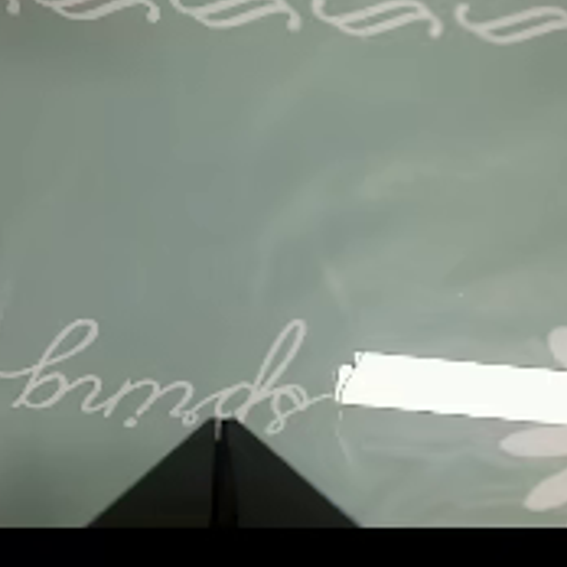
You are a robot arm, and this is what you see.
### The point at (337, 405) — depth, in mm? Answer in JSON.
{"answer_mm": 269}

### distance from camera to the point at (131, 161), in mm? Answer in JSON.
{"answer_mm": 224}

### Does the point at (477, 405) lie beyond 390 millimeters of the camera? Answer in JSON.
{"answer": false}

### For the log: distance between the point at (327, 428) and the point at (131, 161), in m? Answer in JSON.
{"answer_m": 0.120}

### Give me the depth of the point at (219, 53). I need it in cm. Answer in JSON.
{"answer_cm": 21.0}

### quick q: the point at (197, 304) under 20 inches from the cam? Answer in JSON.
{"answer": true}

